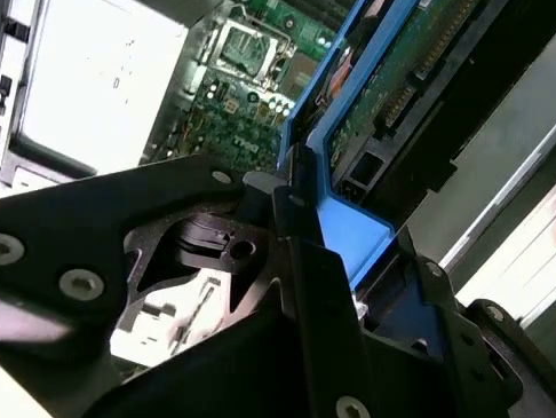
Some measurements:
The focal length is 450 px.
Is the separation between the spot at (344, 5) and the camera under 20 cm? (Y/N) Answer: N
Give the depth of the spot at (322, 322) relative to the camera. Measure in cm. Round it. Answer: 8 cm
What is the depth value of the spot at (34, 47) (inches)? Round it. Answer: 11 in
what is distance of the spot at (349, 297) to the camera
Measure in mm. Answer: 87 mm
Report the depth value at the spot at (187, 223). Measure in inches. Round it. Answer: 4 in
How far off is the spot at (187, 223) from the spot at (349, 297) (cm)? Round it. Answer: 4 cm
